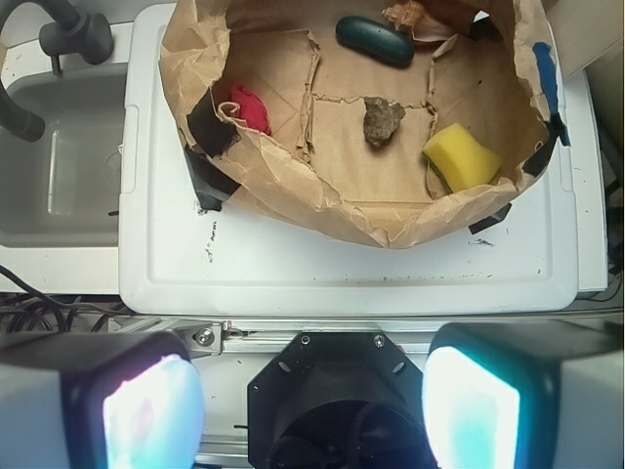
- I need to know which of the sink at [58, 166] and the spot at pixel [481, 168] is farther from the camera. Reply in plain English.
- Ranking the sink at [58, 166] and the spot at pixel [481, 168] by depth, the farther comes out as the sink at [58, 166].
- Give the depth of the green sponge at [462, 156] relative to the camera. I need it in m. Roughly is fine. Reply in plain English.
- The range from the camera to the green sponge at [462, 156] is 0.24 m.
- I'm wondering how far the spot at pixel [309, 306] is from the green sponge at [462, 156]. I need it in m. Roughly is fine. Reply in plain English.
- As the crow flies, the green sponge at [462, 156] to the spot at pixel [309, 306] is 0.17 m.
- Which is nearest the camera out of the white board at [342, 275] and the spot at pixel [31, 92]? Reply in plain English.
- When the white board at [342, 275] and the spot at pixel [31, 92] are compared by distance to the camera, the closer is the white board at [342, 275].
- Estimate the distance that separates the spot at pixel [31, 92] and the spot at pixel [481, 168]. I need it in m. Roughly is fine. Reply in plain English.
- The 3D distance between the spot at pixel [31, 92] and the spot at pixel [481, 168] comes to 0.46 m.
- Work out which of the spot at pixel [122, 86] and the spot at pixel [309, 306] is closer to the camera. Reply in plain English.
- Looking at the spot at pixel [122, 86] and the spot at pixel [309, 306], what sits nearer the lens is the spot at pixel [309, 306].
- Estimate the real-world distance between the sink at [58, 166] and the white board at [342, 275]. I need it in m. Roughly is fine. Reply in plain English.
- The straight-line distance between the sink at [58, 166] and the white board at [342, 275] is 0.36 m.
